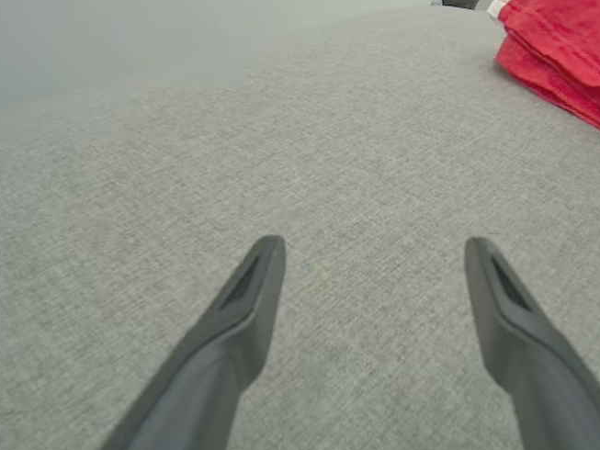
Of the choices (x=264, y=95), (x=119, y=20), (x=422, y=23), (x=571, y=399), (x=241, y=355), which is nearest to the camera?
(x=571, y=399)

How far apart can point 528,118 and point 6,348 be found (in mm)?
270

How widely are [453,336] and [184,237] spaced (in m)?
0.103

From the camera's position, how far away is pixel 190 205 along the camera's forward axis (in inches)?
7.45

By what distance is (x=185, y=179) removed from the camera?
0.668 ft

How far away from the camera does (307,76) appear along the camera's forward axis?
1.000ft

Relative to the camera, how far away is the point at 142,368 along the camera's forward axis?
131mm

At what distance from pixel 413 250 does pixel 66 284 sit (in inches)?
4.71

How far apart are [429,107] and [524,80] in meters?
0.082

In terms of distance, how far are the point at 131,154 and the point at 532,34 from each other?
0.257 m

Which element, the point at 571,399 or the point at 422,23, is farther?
the point at 422,23

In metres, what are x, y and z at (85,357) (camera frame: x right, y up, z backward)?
(-0.060, -0.038, -0.135)

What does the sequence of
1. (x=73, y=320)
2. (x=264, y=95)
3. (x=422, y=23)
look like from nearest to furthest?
1. (x=73, y=320)
2. (x=264, y=95)
3. (x=422, y=23)

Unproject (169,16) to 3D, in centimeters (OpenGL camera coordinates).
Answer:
(-17.3, 28.1, -62.6)

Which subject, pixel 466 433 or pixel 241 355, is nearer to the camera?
pixel 241 355

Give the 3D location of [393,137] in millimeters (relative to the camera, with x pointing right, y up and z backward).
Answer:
(50, 46, -233)

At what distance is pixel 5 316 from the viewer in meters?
0.147

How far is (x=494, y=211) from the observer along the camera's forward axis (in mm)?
185

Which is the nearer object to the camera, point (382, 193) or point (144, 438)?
point (144, 438)

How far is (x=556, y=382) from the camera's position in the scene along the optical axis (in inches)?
2.50

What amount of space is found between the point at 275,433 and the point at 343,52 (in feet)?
1.001

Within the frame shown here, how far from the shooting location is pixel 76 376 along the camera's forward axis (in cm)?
13.0

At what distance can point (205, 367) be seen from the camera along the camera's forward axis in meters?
0.073
